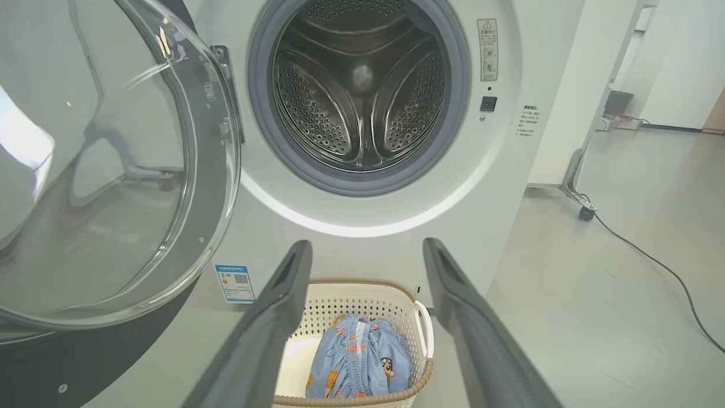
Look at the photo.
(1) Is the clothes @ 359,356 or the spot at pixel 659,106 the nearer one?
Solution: The closer one is the clothes @ 359,356.
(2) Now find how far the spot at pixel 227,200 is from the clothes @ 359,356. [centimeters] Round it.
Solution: approx 33 centimeters
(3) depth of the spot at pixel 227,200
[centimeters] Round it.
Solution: I'd estimate 30 centimeters.
